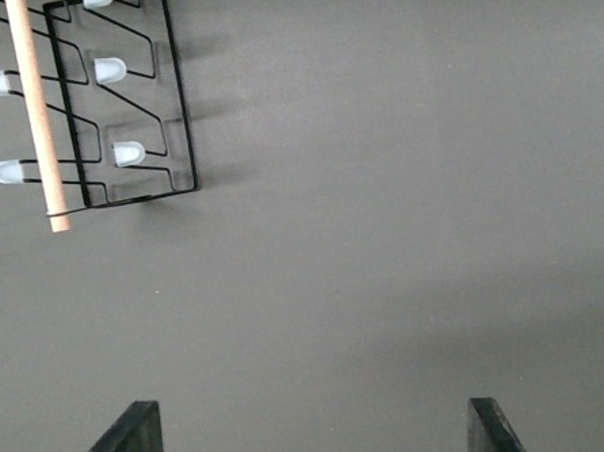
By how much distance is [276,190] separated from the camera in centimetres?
61.1

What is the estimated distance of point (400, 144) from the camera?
59.2cm

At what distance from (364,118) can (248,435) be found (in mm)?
407

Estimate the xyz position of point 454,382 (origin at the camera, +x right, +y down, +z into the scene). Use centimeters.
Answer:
(18.4, 18.9, 61.6)

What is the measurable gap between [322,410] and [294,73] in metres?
0.400

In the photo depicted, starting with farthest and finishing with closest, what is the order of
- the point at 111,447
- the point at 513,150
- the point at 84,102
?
the point at 84,102 > the point at 513,150 > the point at 111,447

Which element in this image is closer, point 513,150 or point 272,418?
point 513,150

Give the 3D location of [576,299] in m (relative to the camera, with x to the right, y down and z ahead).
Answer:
(0.324, 0.087, 0.591)

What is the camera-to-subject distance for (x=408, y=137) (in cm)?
59.0

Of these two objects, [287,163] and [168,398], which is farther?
[168,398]

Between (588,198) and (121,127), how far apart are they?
543mm

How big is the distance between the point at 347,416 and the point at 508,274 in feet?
0.851

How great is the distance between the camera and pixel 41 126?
17.84 inches

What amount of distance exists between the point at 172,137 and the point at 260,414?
347mm

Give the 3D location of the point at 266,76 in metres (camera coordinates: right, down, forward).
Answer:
(-0.039, -0.168, 0.598)

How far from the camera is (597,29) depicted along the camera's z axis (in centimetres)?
55.6

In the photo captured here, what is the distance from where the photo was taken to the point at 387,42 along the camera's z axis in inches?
22.86

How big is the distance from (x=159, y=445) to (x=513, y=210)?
1.717 ft

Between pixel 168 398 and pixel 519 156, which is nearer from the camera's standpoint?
pixel 519 156

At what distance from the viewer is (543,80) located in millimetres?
568

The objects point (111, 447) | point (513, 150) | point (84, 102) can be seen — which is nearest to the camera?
point (111, 447)

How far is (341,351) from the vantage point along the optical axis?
0.625 m

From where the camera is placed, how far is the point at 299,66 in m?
0.593
